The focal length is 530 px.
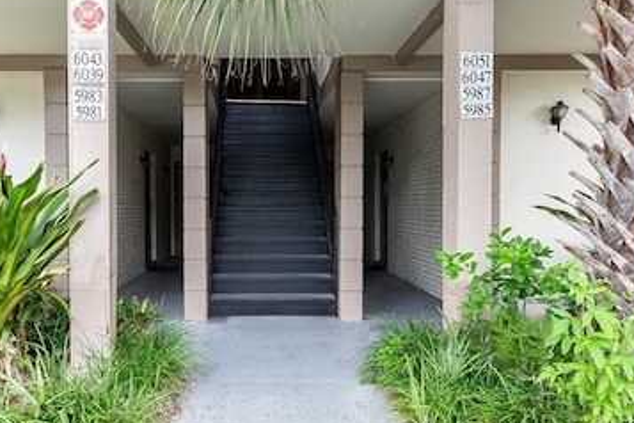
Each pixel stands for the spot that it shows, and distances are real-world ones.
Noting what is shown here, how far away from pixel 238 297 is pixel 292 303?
63cm

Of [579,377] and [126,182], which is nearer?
[579,377]

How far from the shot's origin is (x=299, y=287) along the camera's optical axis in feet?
21.3

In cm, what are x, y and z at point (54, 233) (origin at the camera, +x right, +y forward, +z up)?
(-172, 329, -14)

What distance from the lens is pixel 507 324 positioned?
376 centimetres

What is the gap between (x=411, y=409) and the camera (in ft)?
11.2

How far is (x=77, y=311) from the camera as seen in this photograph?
3.47 m

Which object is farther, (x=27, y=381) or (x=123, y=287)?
(x=123, y=287)

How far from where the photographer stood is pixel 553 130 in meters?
6.66

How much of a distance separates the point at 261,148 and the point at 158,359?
5293 millimetres

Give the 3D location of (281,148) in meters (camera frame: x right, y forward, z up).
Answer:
(-0.62, 8.63, 1.06)

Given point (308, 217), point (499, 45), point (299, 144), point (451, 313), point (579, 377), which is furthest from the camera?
point (299, 144)

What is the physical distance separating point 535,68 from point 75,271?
5.53m

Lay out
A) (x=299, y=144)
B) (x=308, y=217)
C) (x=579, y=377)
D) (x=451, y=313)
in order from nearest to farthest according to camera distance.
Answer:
(x=579, y=377)
(x=451, y=313)
(x=308, y=217)
(x=299, y=144)

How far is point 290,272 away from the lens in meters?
6.65

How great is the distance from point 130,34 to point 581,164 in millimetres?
5380

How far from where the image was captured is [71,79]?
3321 millimetres

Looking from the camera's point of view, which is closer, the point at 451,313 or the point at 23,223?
the point at 23,223

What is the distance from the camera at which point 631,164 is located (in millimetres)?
2995

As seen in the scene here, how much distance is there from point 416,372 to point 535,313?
106 inches

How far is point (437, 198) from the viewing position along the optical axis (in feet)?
24.9

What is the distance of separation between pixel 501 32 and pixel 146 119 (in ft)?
19.7

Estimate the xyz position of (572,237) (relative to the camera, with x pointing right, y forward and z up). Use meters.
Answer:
(3.07, 6.93, -0.27)
